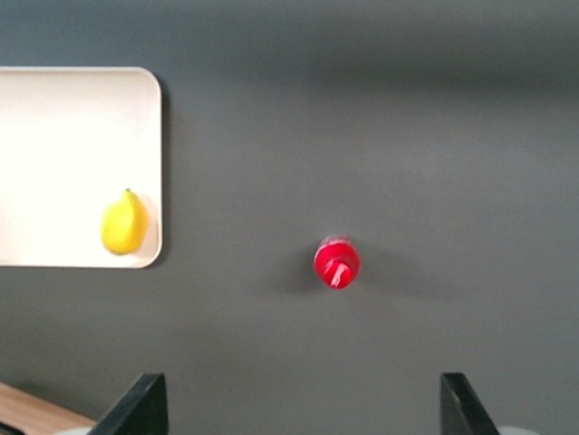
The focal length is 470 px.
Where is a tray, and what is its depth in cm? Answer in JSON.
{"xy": [41, 145], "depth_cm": 62.6}
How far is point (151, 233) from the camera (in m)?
0.630
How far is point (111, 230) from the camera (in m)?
0.595
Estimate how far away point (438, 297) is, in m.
0.635
